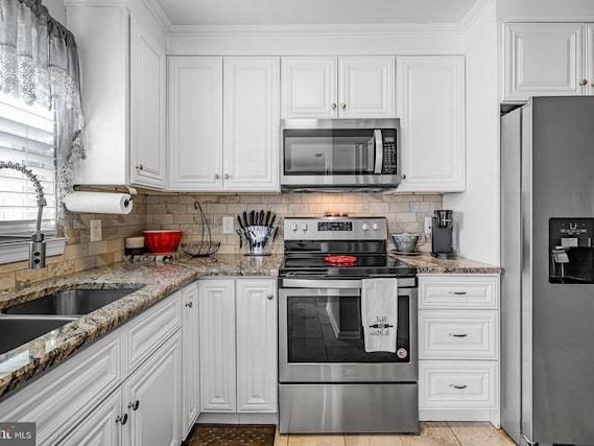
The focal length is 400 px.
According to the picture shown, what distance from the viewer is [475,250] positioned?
249 cm

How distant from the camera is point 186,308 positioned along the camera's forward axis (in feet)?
6.87

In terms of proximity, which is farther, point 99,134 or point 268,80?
point 268,80

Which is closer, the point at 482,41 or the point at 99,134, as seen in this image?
the point at 99,134

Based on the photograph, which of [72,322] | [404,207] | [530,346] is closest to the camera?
[72,322]

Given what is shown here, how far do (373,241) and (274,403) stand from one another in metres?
1.25

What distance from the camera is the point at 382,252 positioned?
2.85 metres

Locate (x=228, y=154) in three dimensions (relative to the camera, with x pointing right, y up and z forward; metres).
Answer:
(-0.45, 0.45, 2.64)

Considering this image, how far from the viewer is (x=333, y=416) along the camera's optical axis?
2.21 m

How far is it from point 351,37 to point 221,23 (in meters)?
0.84

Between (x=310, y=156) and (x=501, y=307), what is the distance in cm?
142

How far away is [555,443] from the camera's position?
6.45 feet

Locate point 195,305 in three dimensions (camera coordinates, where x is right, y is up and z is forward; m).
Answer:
(-0.56, -0.46, 2.22)

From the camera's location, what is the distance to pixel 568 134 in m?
1.94

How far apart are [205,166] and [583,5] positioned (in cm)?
238

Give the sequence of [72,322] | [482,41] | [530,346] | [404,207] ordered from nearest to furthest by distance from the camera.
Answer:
[72,322]
[530,346]
[482,41]
[404,207]

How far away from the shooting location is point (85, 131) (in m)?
2.01

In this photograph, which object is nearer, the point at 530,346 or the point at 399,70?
the point at 530,346

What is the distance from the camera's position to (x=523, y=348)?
203cm

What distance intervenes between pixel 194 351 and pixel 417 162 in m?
1.80

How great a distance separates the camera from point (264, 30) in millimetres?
2602

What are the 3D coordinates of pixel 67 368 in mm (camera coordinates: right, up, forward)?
(-582, -368, 1018)

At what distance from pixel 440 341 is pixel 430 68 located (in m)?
1.71
